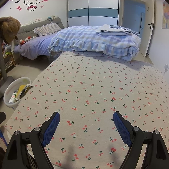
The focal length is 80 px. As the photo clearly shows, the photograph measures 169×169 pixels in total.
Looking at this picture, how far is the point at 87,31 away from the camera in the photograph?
47.3cm

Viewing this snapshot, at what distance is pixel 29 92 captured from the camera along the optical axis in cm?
26.6

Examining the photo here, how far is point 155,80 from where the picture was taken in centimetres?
32.5

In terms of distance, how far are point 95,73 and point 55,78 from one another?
0.560ft

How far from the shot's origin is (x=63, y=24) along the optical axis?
209.8 centimetres

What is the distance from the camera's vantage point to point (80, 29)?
1.681 feet

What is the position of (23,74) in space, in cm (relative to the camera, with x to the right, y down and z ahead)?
(-88.7, -16.3, 92.5)

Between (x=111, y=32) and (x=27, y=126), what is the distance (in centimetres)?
58.9

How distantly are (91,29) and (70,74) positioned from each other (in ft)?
1.300

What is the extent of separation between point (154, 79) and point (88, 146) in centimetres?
47.0

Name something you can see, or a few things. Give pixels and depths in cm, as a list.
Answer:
- bed [36, 48]: 80.5 cm
- cherry-print table [99, 91]: 27.1 cm
- checked blanket [96, 41]: 42.9 cm

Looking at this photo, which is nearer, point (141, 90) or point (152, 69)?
point (141, 90)

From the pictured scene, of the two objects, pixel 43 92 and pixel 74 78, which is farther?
pixel 74 78

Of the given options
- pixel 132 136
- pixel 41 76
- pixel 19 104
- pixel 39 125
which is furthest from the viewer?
pixel 41 76

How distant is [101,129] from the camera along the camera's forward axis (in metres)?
0.174

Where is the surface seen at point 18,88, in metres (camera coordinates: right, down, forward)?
(-0.388, 0.010, 0.351)

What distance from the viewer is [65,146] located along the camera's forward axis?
0.459ft

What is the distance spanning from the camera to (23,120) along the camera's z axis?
6.97 inches
